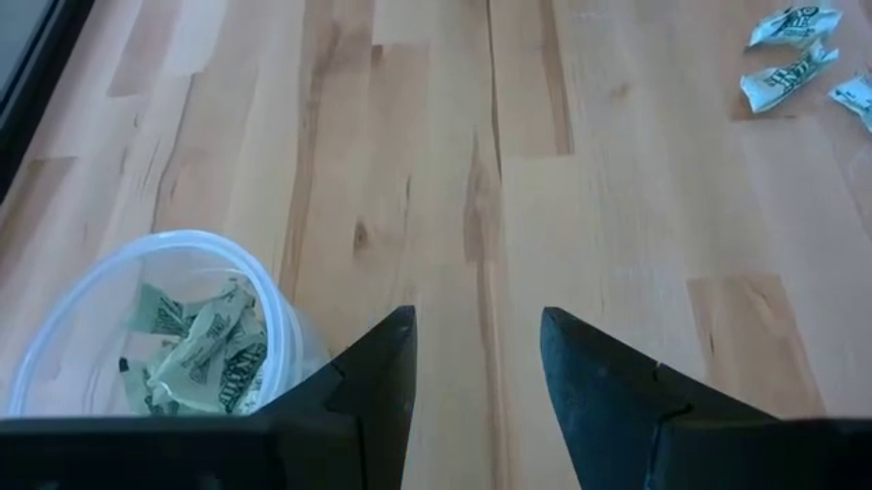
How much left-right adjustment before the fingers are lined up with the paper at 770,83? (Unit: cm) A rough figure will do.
17 cm right.
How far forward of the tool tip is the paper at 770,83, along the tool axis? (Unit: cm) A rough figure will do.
Approx. 16 cm.
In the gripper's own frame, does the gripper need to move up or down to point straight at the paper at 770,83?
Up.
